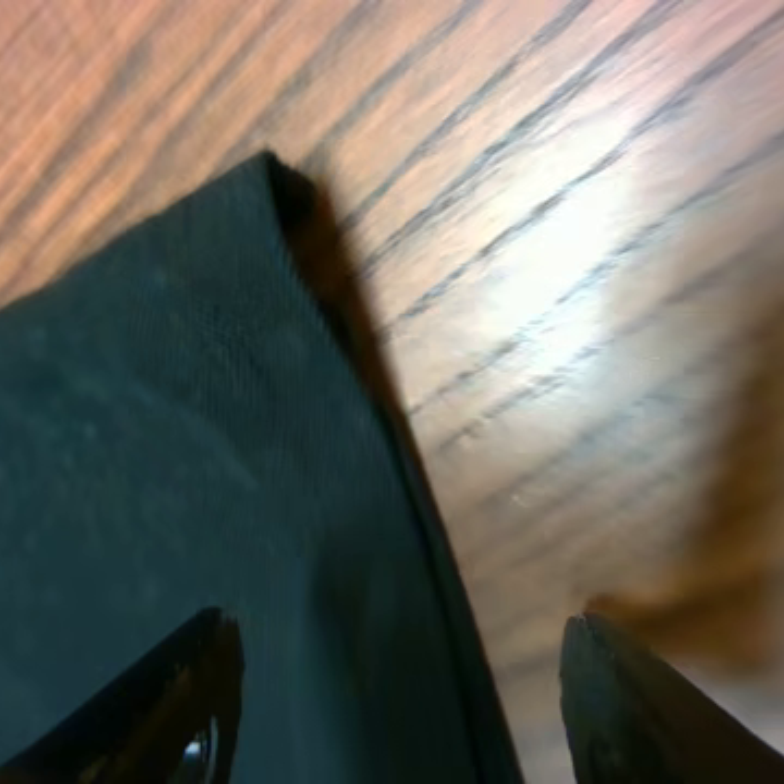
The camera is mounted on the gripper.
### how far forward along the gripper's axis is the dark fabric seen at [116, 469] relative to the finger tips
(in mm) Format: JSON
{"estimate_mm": 42}

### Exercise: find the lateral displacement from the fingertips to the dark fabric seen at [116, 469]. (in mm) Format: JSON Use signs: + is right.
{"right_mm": -53}

